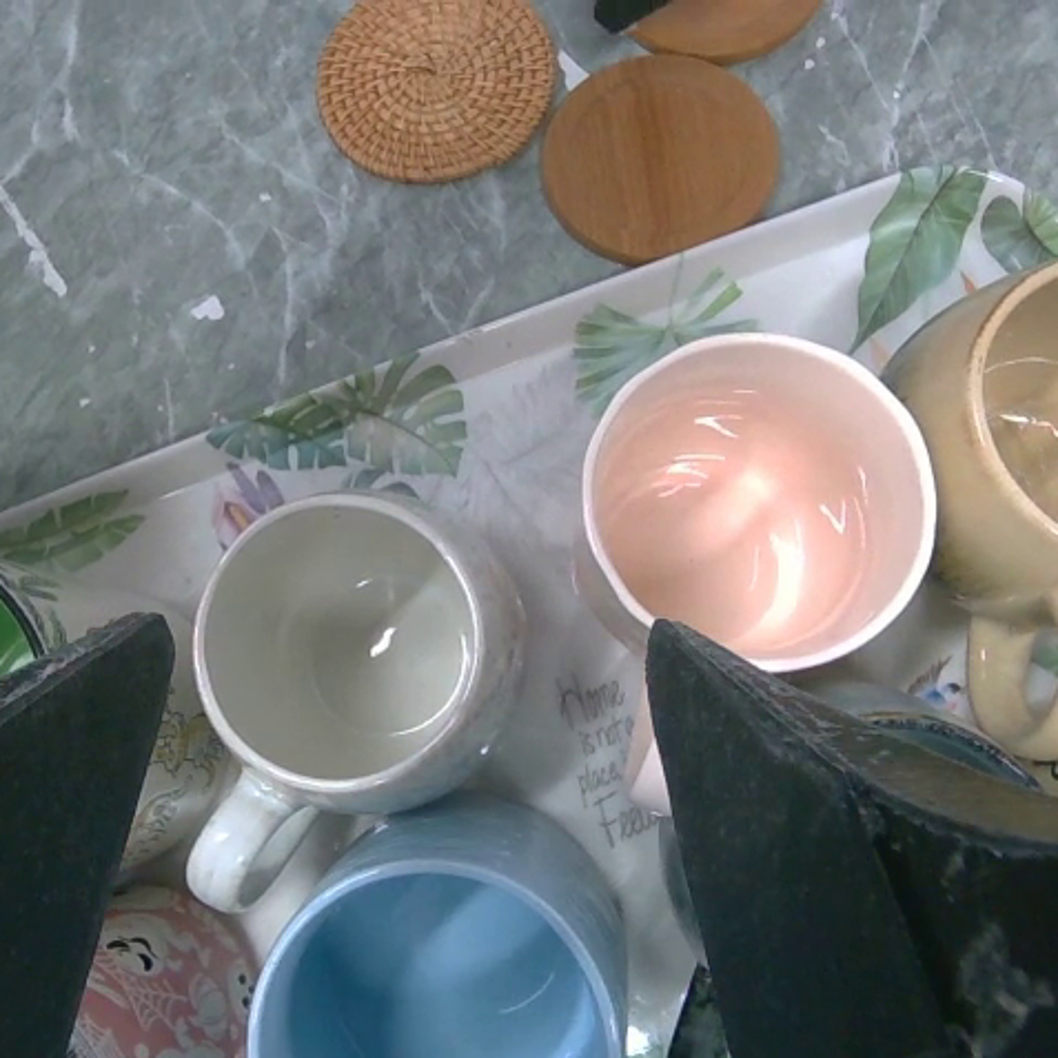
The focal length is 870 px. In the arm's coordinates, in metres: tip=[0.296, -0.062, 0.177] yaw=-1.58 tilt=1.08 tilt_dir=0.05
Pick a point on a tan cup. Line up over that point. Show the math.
Tan cup: at (1025, 387)
Where the gripper would land: (484, 672)
Gap right in the picture ≈ 0.169 m
Gap up in the picture ≈ 0.093 m
Picture right, in the arm's axes = (cos(yaw), sin(yaw)) = (cos(-1.58), sin(-1.58)) = (-0.009, -1.000)
Picture up, in the arm's axes = (-sin(yaw), cos(yaw)) = (1.000, -0.009)
Move = gap right × picture right + gap up × picture up = 0.169 × (-0.009, -1.000) + 0.093 × (1.000, -0.009) = (0.091, -0.170) m
New position = tip + move = (0.296, -0.062) + (0.091, -0.170) = (0.387, -0.232) m
Distance to move = √(0.091² + (-0.170)²) = 0.193 m
Lined up before the move (within 0.02 m)? 0.193 ≥ 0.02, so no
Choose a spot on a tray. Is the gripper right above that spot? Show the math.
Tray: at (473, 422)
Where the gripper would land: (484, 672)
Gap right in the picture ≈ -0.011 m
Gap up in the picture ≈ 0.097 m
Picture right, in the arm's axes = (cos(yaw), sin(yaw)) = (cos(-1.58), sin(-1.58)) = (-0.009, -1.000)
Picture up, in the arm's axes = (-sin(yaw), cos(yaw)) = (1.000, -0.009)
Move = gap right × picture right + gap up × picture up = -0.011 × (-0.009, -1.000) + 0.097 × (1.000, -0.009) = (0.097, 0.010) m
New position = tip + move = (0.296, -0.062) + (0.097, 0.010) = (0.393, -0.052) m
Distance to move = √(0.097² + 0.010²) = 0.098 m
Lined up (within 0.02 m)? 0.098 ≥ 0.02, so no
